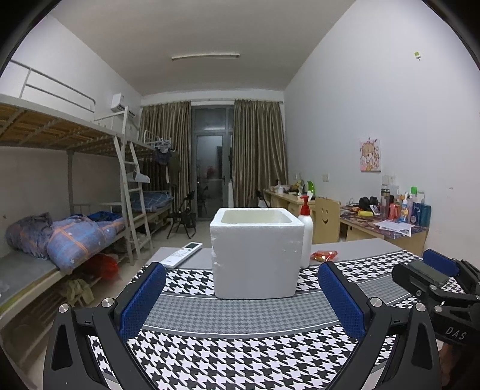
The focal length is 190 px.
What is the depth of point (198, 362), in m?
0.186
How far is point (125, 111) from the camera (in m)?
1.566
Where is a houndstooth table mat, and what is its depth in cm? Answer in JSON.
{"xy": [240, 354], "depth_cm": 20.6}
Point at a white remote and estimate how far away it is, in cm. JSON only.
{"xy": [183, 255], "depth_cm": 51.6}
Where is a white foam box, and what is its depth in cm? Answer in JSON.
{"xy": [255, 255], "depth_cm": 32.8}
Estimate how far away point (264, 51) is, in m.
2.226
